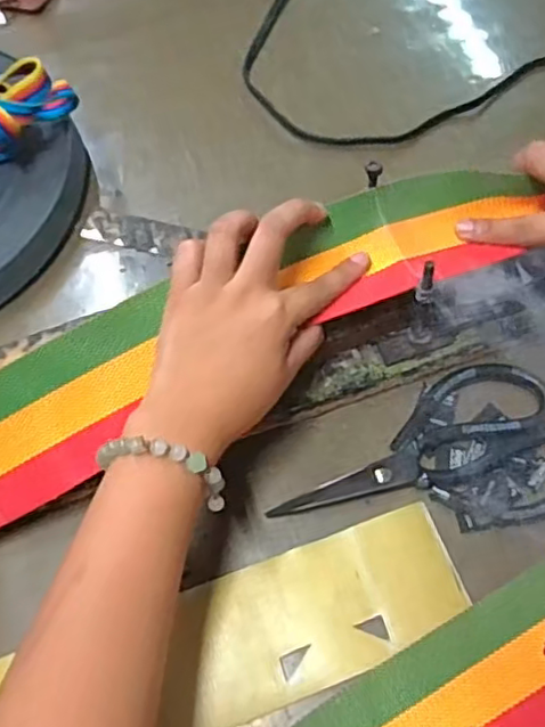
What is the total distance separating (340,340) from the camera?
16.94 inches

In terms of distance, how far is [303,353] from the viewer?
39.8cm

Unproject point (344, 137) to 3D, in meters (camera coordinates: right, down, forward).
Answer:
(0.060, -0.183, 0.563)

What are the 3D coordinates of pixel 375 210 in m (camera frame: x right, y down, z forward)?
(0.065, -0.095, 0.427)

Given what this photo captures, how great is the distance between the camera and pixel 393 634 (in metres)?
0.375

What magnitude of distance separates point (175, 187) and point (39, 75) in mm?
116

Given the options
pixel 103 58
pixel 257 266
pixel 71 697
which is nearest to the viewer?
pixel 71 697

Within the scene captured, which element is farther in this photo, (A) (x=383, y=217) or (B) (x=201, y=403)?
(A) (x=383, y=217)

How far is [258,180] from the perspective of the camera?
21.52 inches

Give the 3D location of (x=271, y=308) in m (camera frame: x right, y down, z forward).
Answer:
(0.001, -0.029, 0.372)

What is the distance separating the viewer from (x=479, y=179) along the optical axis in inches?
16.51

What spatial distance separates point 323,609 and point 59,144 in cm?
37.6

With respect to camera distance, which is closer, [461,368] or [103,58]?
[461,368]

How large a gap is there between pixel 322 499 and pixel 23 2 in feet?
1.706

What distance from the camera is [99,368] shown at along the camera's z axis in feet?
1.377

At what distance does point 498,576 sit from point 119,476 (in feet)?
0.724

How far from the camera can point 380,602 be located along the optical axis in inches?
15.07

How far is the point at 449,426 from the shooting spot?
431 mm

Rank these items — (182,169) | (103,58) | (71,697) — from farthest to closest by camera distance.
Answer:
(103,58), (182,169), (71,697)

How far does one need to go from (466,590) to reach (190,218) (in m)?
0.327

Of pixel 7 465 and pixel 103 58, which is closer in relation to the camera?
pixel 7 465

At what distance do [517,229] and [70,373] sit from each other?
0.277m

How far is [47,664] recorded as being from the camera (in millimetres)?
288
